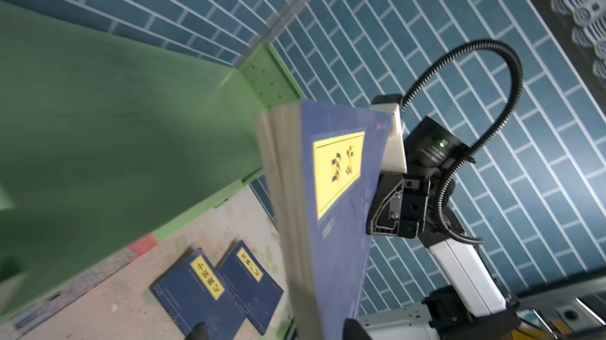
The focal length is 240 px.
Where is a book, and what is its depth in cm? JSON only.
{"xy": [252, 284], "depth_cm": 61.4}
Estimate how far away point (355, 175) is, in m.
0.131
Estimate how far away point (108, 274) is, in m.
0.278
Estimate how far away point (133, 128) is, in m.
0.218
